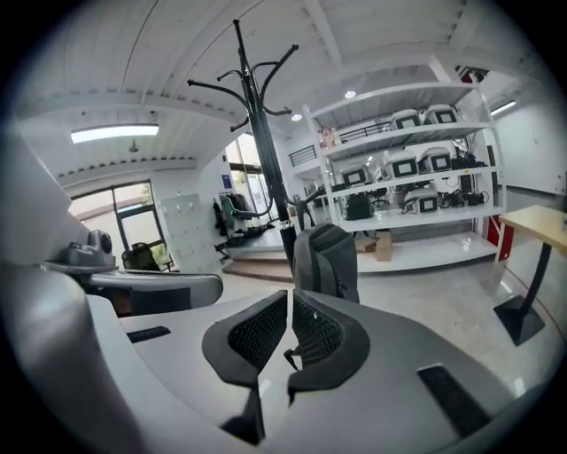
Q1. Is a rack visible? (Y/N)
A1. Y

Q2. Is the spot at pixel (379,301) further back in the scene than the spot at pixel (245,161)? (Y/N)
A2. N

Q3. Compute the depth of the spot at pixel (205,259) in camera coordinates. A rough figure will do. Write numbers in words.
A3. two hundred seventy-seven centimetres

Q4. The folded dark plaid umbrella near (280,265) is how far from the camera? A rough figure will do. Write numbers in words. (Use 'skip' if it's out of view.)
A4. skip

